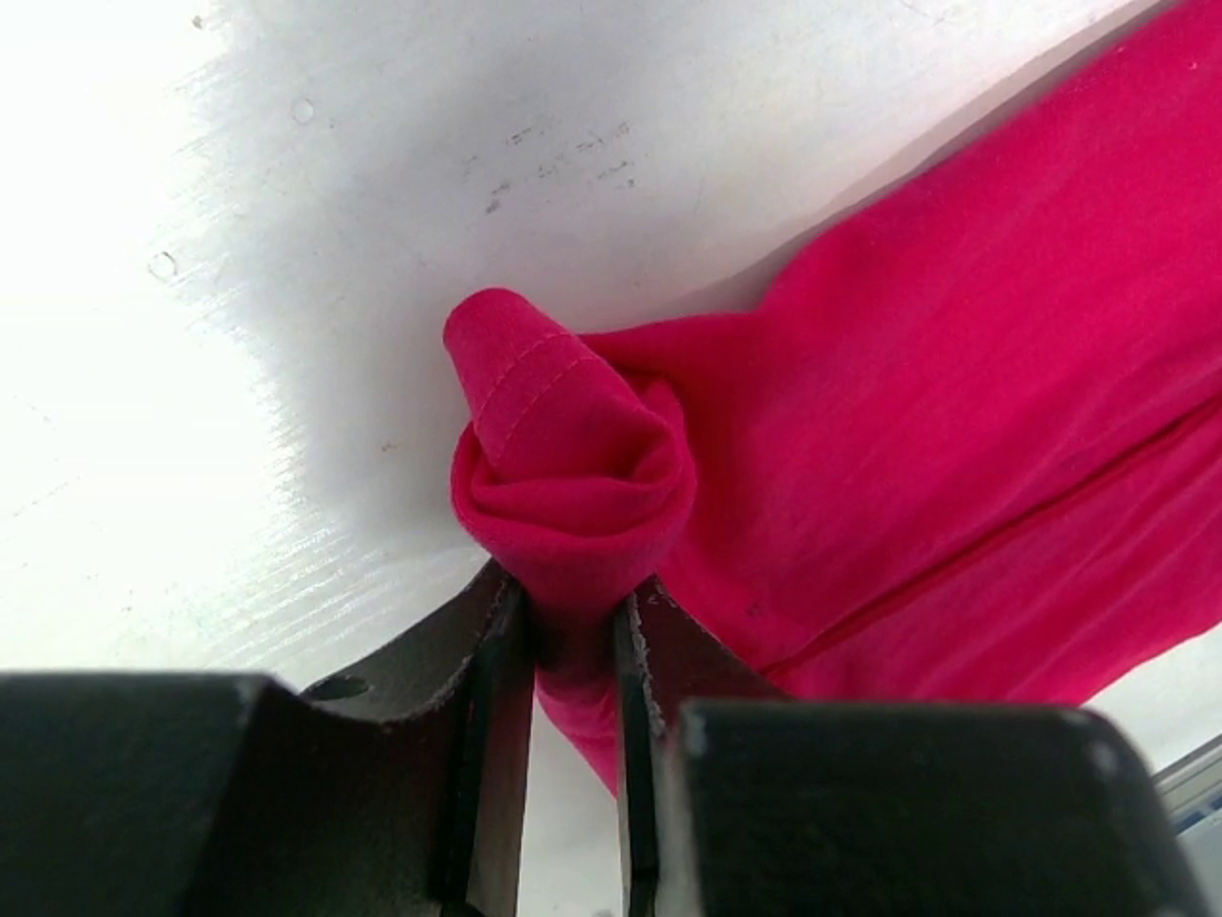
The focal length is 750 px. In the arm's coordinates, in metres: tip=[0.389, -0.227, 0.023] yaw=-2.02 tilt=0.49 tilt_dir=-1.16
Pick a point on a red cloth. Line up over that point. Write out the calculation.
Red cloth: pixel (923, 478)
Going straight down, the gripper lands at: (564, 525)
Offset right in the image ≈ 0.091 m
Offset up in the image ≈ -0.004 m
Image right, in the arm's axes = (cos(yaw), sin(yaw)) = (cos(-2.02), sin(-2.02)) = (-0.434, -0.901)
Image up, in the arm's axes = (-sin(yaw), cos(yaw)) = (0.901, -0.434)
Move = offset right × image right + offset up × image up = 0.091 × (-0.434, -0.901) + (-0.004) × (0.901, -0.434) = (-0.043, -0.080) m
New position = tip + move = (0.389, -0.227) + (-0.043, -0.080) = (0.346, -0.307) m
Length of the move = √((-0.043)² + (-0.080)²) = 0.091 m
Lined up before the move (within 0.02 m)? 0.091 ≥ 0.02, so no
